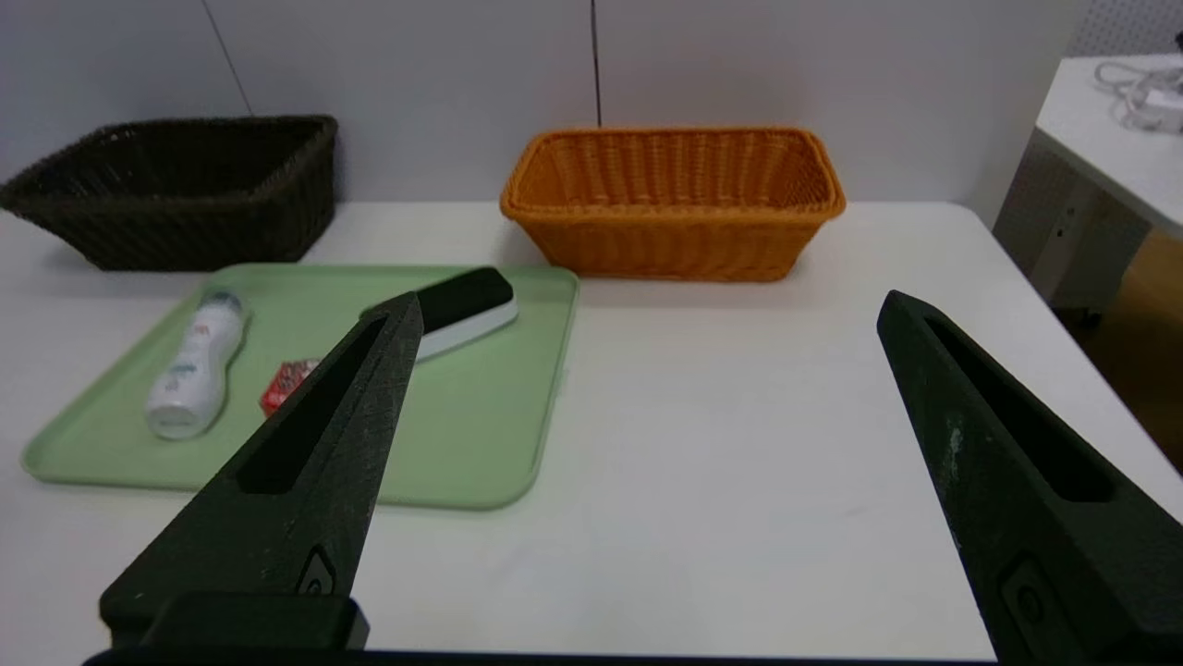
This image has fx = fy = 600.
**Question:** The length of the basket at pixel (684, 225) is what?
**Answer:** 0.281 metres.

